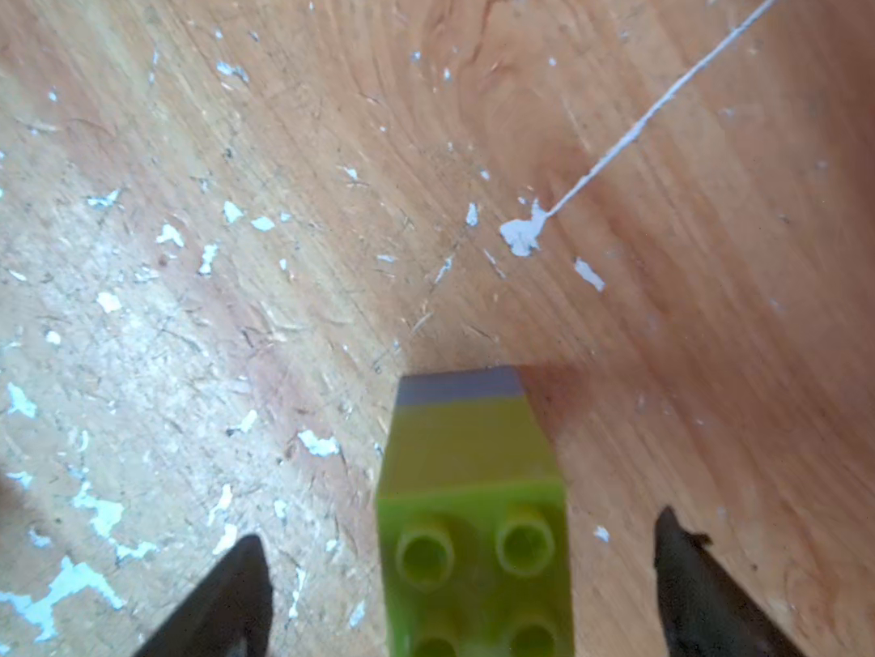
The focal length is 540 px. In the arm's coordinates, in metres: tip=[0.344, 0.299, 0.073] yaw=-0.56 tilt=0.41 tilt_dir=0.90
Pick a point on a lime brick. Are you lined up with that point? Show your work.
Lime brick: pixel (472, 451)
Spot straight below the gripper: (465, 564)
Error right in the picture ≈ 0.002 m
Error up in the picture ≈ 0.016 m
Picture right, in the arm's axes = (cos(yaw), sin(yaw)) = (cos(-0.56), sin(-0.56)) = (0.847, -0.531)
Picture up, in the arm's axes = (-sin(yaw), cos(yaw)) = (0.531, 0.847)
Move = error right × picture right + error up × picture up = 0.002 × (0.847, -0.531) + 0.016 × (0.531, 0.847) = (0.010, 0.012) m
New position = tip + move = (0.344, 0.299) + (0.010, 0.012) = (0.354, 0.311) m
Distance to move = √(0.010² + 0.012²) = 0.016 m
Lined up (within 0.02 m)? 0.016 < 0.02, so yes
